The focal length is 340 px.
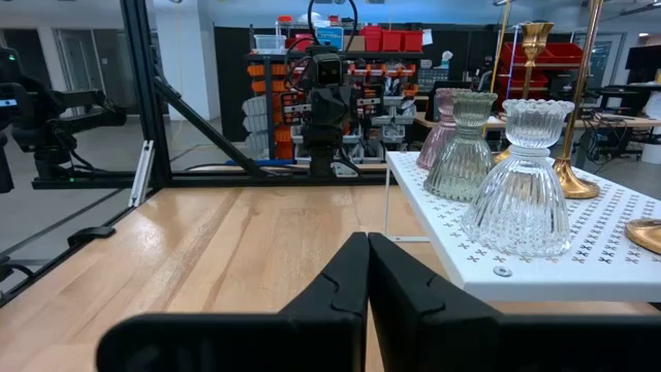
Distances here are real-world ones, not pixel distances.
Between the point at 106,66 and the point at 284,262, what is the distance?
4739mm

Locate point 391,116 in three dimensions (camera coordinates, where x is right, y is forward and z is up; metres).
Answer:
(0.404, 2.252, 0.480)

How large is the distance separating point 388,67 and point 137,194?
190.2 cm

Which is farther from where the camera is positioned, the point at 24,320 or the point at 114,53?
the point at 114,53

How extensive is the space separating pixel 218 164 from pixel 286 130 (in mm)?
1910

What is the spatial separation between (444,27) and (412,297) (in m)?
4.99

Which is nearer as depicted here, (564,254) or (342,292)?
(342,292)

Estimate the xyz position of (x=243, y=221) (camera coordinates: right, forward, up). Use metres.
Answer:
(-0.154, 0.579, -0.059)

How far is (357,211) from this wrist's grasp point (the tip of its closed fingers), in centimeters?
51.2

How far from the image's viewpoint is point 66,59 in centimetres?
392.8

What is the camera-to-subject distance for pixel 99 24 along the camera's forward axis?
386.7 cm

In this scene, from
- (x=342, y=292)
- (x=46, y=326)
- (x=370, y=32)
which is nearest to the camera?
(x=342, y=292)

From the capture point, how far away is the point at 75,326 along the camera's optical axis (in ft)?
1.11

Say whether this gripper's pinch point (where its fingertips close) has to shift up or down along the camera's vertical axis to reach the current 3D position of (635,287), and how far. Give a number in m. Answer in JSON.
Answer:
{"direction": "down", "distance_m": 0.036}

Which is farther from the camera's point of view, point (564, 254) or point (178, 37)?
point (178, 37)

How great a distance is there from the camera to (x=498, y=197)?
0.22 meters

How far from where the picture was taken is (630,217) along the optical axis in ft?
0.86

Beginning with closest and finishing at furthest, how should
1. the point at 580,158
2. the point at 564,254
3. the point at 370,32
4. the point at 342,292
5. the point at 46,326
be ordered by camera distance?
1. the point at 342,292
2. the point at 564,254
3. the point at 46,326
4. the point at 370,32
5. the point at 580,158

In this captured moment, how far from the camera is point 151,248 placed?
1.604 ft

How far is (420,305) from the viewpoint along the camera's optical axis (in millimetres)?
61

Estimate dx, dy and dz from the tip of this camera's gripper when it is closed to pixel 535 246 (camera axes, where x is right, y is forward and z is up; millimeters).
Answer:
(117, 99, -18)

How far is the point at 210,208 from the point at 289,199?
153mm

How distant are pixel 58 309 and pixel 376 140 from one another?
7.161 feet

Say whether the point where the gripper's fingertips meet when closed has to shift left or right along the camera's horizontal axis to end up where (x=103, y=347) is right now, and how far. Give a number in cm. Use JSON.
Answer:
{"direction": "left", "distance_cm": 3.5}

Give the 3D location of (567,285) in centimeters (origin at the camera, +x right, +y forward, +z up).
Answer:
(12.7, 17.9, -5.3)

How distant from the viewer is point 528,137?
0.689 ft

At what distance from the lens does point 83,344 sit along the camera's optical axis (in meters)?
0.32
